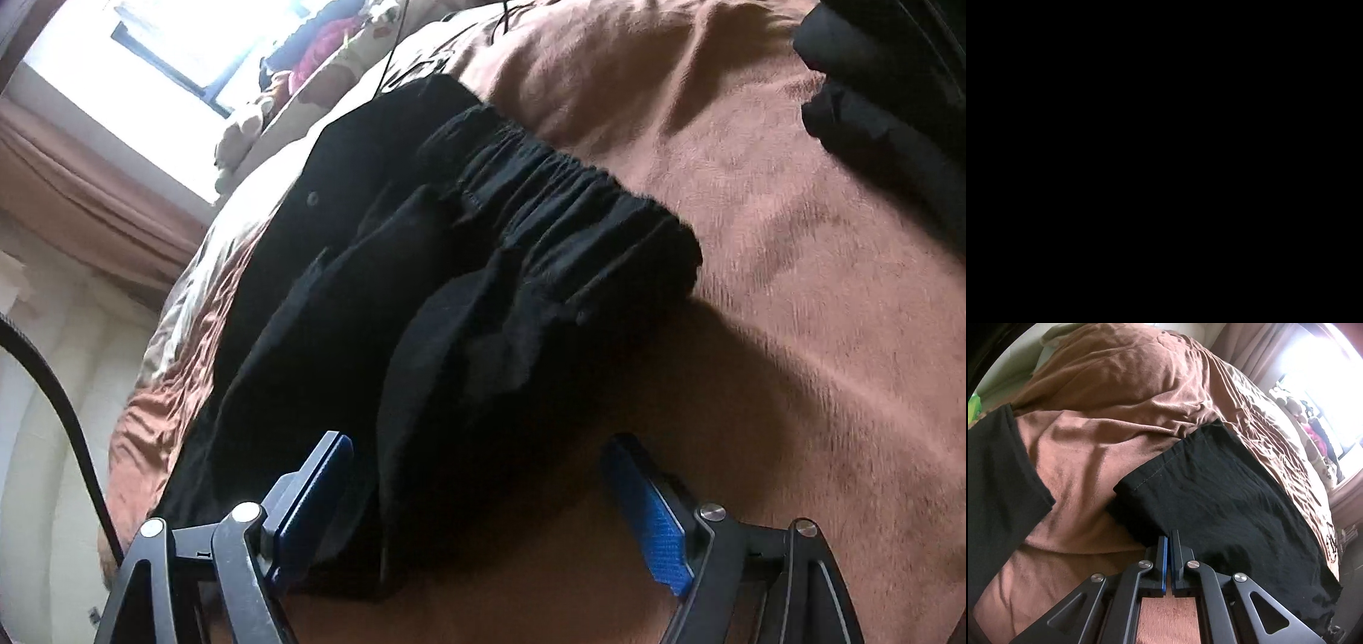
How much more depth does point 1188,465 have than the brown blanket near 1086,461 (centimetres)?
Roughly 4.2cm.
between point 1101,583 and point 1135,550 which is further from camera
That would be point 1135,550.
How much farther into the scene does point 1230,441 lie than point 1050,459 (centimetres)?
Roughly 12.1cm.
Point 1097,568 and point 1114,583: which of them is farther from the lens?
The farther one is point 1097,568.
